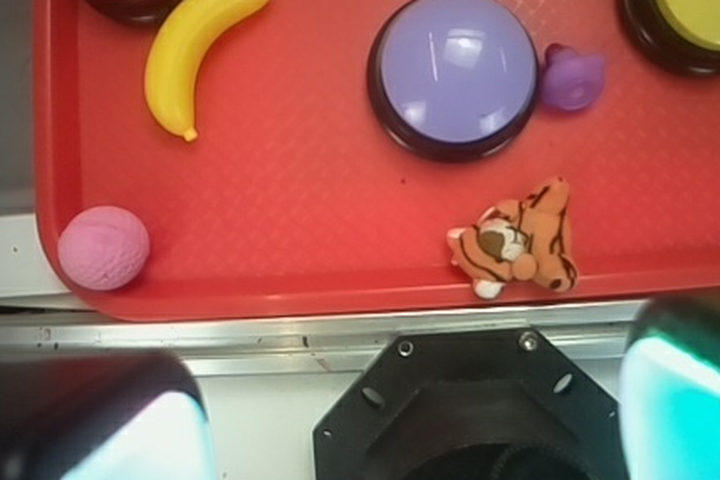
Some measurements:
Between the dimpled pink ball and the image centre, which has the smaller pixel x-coordinate, the centre or the object?
A: the object
B: the centre

A

Starting from the centre of the picture, which direction leads away from the dimpled pink ball, right or left?
A: right
B: left

A

